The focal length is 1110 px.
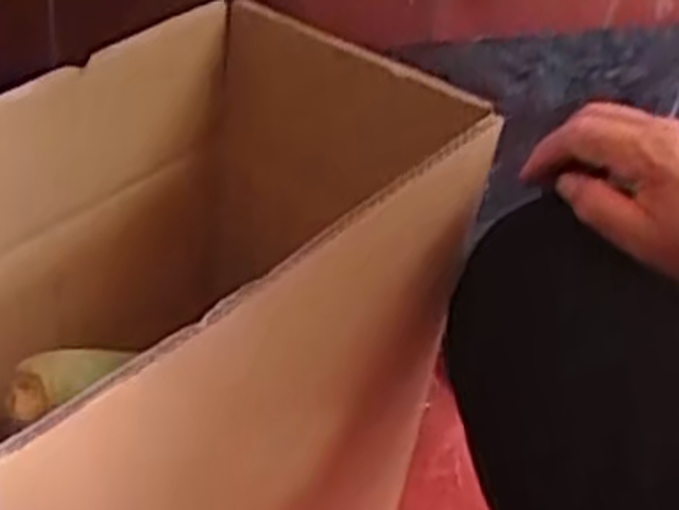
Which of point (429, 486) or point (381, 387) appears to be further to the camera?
point (429, 486)

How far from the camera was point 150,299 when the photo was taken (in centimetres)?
73.8

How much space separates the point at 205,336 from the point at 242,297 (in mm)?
22

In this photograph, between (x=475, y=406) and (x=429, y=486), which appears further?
(x=429, y=486)

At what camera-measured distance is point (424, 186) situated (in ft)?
1.81

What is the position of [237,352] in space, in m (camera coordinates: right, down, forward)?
(-0.043, 0.041, 0.466)

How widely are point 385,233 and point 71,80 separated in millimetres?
187

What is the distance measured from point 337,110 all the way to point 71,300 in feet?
0.66

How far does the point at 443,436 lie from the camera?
1030mm

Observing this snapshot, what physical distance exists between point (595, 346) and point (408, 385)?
0.13 meters

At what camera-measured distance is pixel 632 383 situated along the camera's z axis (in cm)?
57.0

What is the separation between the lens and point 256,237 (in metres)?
0.73

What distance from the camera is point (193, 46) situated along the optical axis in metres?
0.67

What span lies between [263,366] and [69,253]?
21.1cm

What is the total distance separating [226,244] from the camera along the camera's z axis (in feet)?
2.40

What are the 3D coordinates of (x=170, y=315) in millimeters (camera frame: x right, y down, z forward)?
(-115, 40, 751)

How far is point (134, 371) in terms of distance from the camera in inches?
16.03

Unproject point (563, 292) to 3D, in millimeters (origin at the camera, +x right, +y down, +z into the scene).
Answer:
(106, 20, 579)

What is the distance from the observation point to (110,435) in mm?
406

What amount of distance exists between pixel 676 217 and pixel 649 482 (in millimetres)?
127
